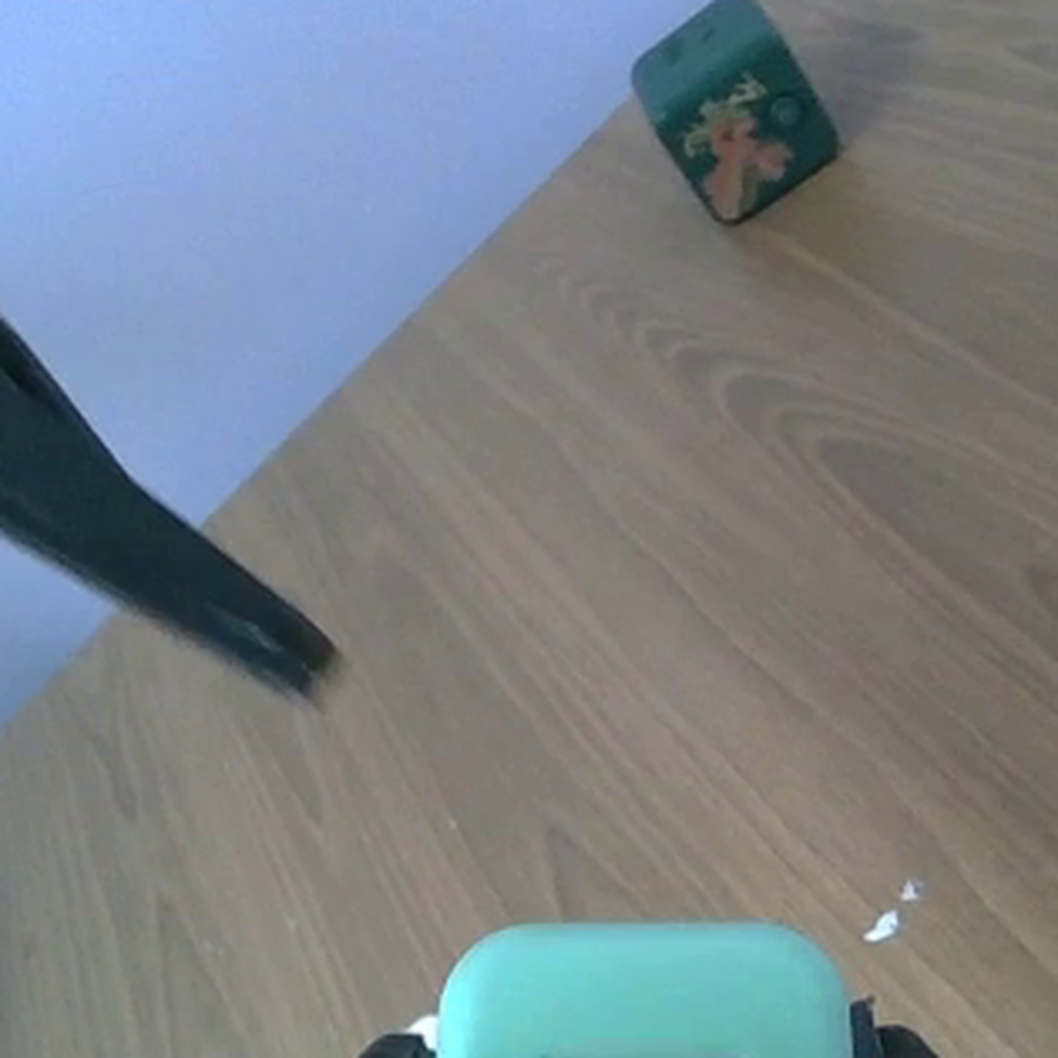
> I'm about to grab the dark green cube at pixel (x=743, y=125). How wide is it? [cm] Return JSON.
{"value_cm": 5.3}
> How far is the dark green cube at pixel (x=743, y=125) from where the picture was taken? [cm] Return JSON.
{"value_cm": 48.3}
